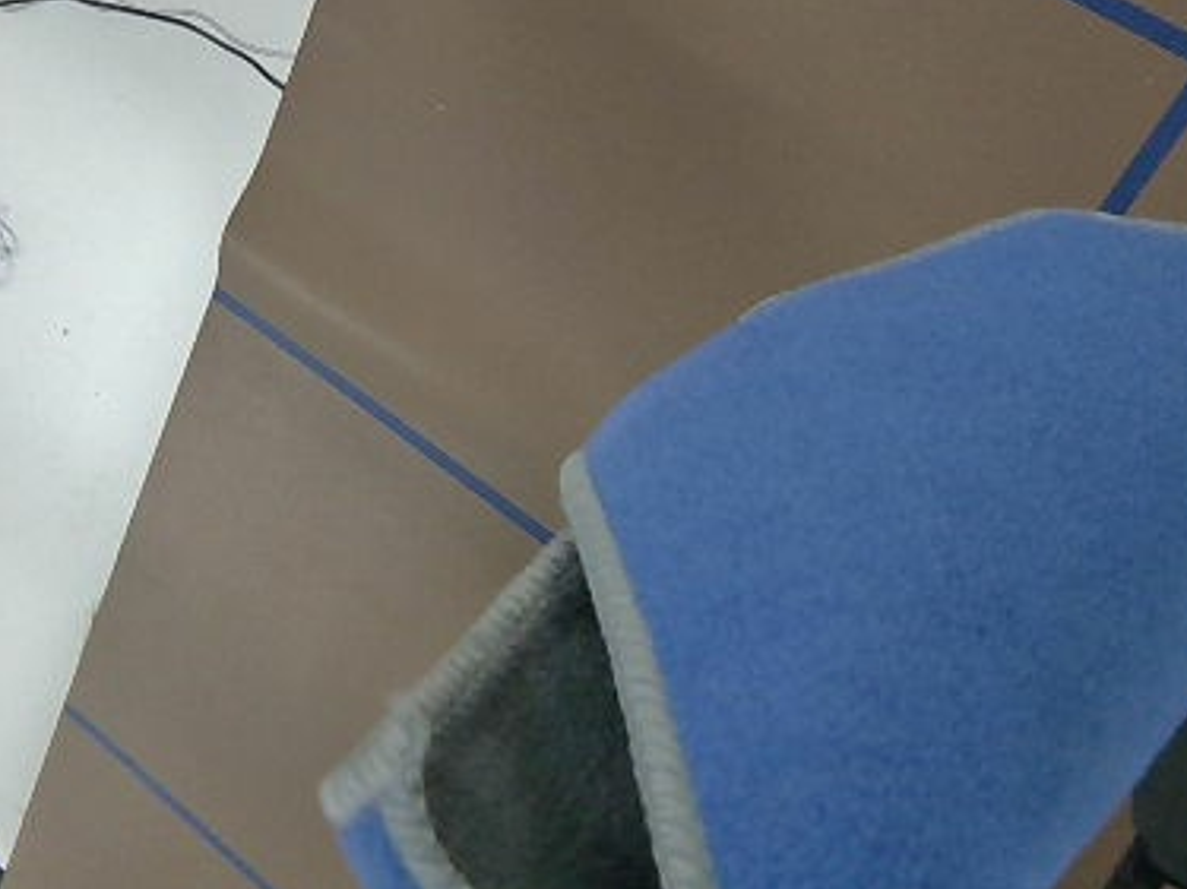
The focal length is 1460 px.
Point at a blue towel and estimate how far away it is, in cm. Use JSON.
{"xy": [913, 558], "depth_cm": 18.5}
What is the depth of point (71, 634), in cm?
123.5
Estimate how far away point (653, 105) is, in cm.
72.1
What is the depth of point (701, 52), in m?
0.70
